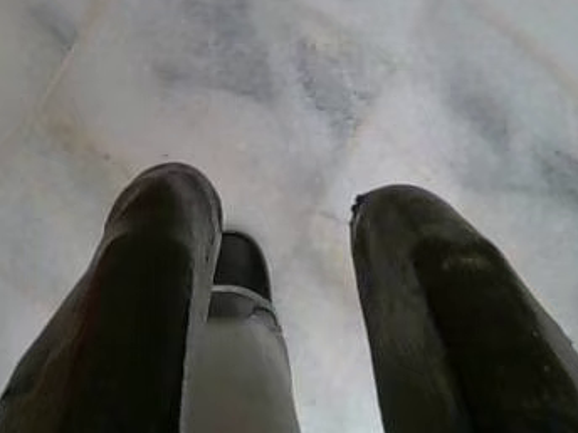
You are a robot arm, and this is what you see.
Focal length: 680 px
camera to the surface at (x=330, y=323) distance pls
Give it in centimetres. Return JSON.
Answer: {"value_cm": 65.8}
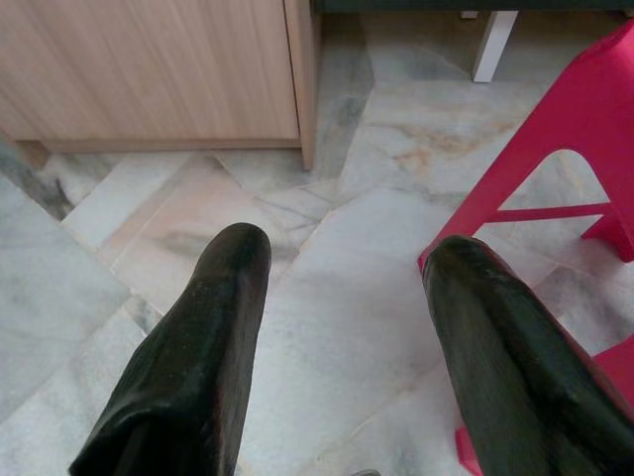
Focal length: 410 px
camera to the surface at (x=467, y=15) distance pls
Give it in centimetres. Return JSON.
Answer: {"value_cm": 104.1}
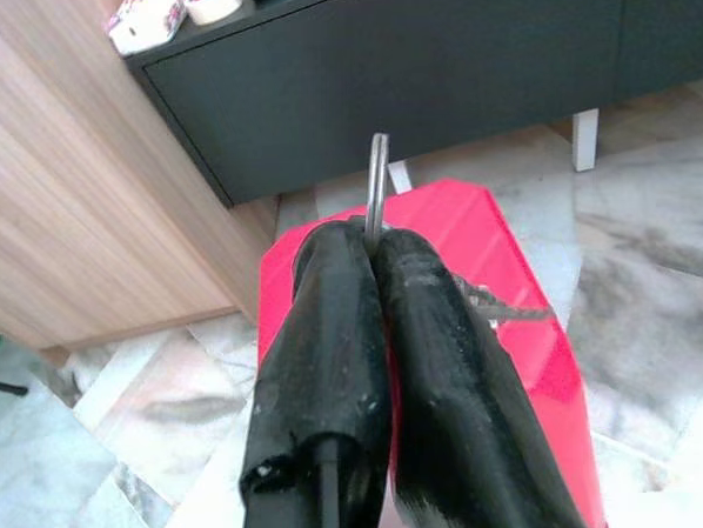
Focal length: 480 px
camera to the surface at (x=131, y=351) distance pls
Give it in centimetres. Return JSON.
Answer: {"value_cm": 118.0}
